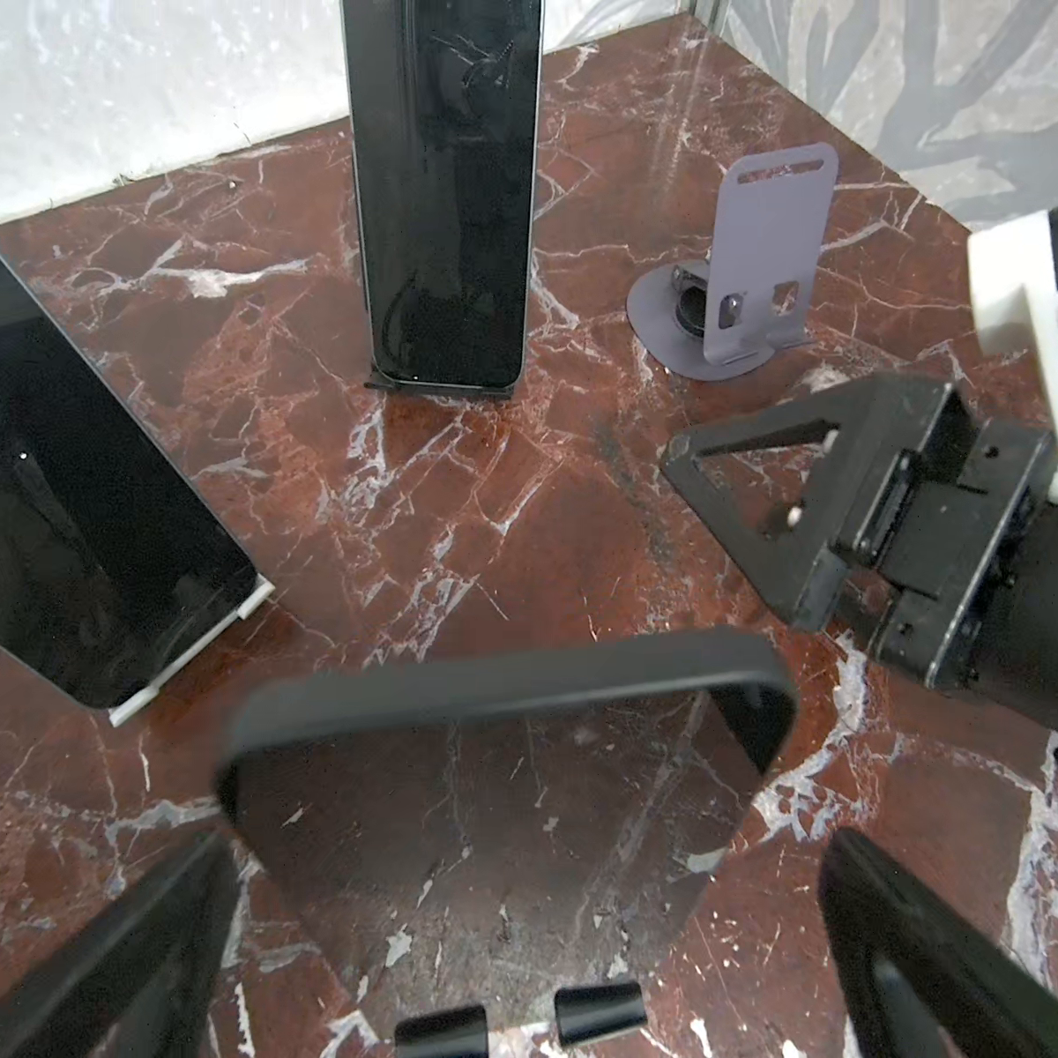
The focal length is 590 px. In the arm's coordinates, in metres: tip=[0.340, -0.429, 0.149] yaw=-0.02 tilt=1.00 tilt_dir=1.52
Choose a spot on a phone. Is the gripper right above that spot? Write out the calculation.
Phone: pixel (492, 732)
Going straight down, the gripper lands at: (524, 870)
Offset right in the picture ≈ -0.005 m
Offset up in the picture ≈ 0.012 m
Picture right, in the arm's axes = (cos(yaw), sin(yaw)) = (cos(-0.02), sin(-0.02)) = (1.000, -0.020)
Picture up, in the arm's axes = (-sin(yaw), cos(yaw)) = (0.020, 1.000)
Move = offset right × picture right + offset up × picture up = -0.005 × (1.000, -0.020) + 0.012 × (0.020, 1.000) = (-0.005, 0.012) m
Target = tip + move = (0.340, -0.429) + (-0.005, 0.012) = (0.335, -0.417) m
Length of the move = √((-0.005)² + 0.012²) = 0.013 m
Lined up (within 0.02 m)? 0.013 < 0.02, so yes
